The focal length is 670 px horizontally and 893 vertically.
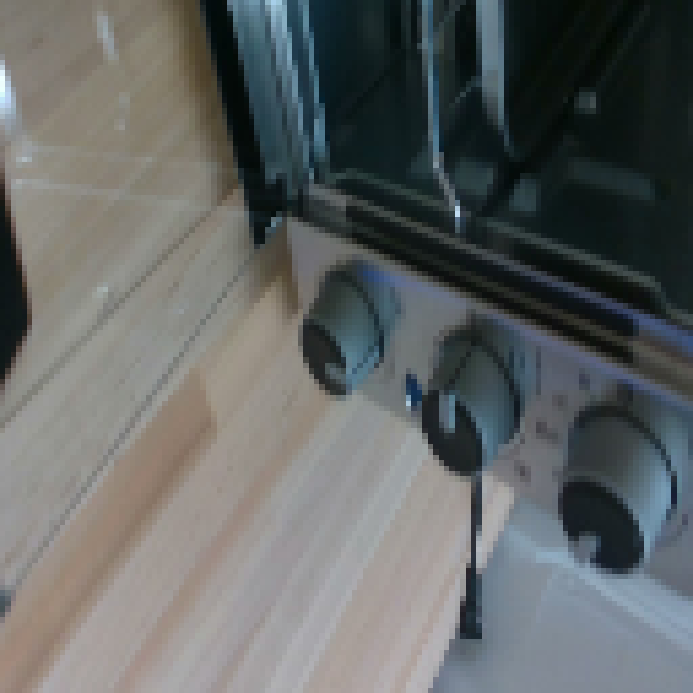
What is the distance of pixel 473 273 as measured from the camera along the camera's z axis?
255 millimetres

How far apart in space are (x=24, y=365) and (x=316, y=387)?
18.1cm

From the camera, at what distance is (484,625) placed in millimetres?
708

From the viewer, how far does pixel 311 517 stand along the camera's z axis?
0.413 m

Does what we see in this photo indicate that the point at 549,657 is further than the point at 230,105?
Yes

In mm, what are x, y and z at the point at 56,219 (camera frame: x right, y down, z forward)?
(-101, -33, 233)

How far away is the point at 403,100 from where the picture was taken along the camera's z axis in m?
0.311

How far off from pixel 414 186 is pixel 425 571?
358 millimetres

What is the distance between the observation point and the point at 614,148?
26.6 centimetres

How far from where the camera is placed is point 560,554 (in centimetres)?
74.2

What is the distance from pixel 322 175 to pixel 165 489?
13.0 centimetres

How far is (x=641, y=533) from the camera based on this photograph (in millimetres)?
217

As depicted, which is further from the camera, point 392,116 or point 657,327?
point 392,116

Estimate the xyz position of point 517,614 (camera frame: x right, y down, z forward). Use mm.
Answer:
(179, 213, 710)

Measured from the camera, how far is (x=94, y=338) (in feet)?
0.835

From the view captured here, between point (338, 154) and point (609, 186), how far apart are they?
11.4 cm

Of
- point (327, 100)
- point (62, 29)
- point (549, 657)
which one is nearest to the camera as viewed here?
point (62, 29)

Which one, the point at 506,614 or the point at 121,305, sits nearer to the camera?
the point at 121,305

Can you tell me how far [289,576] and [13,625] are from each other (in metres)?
0.176

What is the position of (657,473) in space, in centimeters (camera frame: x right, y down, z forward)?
(10.2, 3.2, 22.2)

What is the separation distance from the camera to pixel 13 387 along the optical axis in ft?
0.763

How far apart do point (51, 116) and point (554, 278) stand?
0.177 m

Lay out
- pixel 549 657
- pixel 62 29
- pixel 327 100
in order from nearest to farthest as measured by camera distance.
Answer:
1. pixel 62 29
2. pixel 327 100
3. pixel 549 657
